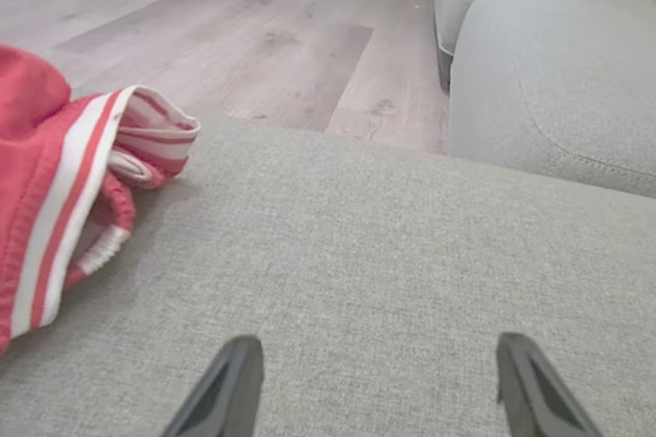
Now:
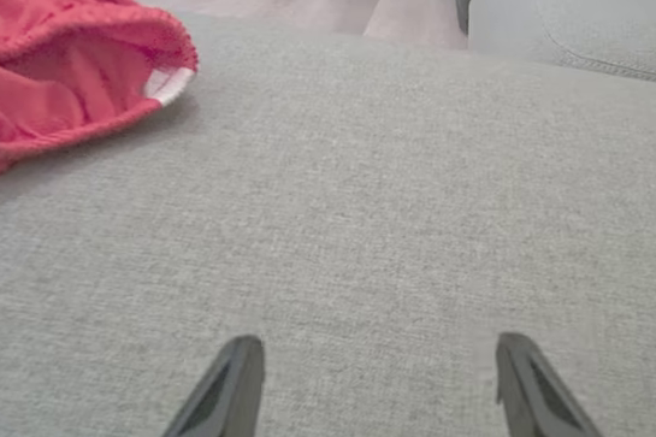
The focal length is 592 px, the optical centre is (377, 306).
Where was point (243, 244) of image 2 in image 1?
out of view
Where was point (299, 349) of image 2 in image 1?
out of view
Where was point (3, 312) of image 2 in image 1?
out of view
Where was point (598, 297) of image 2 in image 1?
out of view
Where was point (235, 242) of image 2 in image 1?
out of view
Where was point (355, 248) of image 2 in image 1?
out of view
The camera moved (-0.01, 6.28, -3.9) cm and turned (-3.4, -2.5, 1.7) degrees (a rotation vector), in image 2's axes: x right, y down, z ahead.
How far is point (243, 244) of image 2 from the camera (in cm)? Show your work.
Match in image 1: out of view, so can't triangulate
Estimated depth ≈ 19.9 cm
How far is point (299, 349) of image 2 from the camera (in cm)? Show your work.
Match in image 1: out of view, so can't triangulate
Estimated depth ≈ 17.0 cm
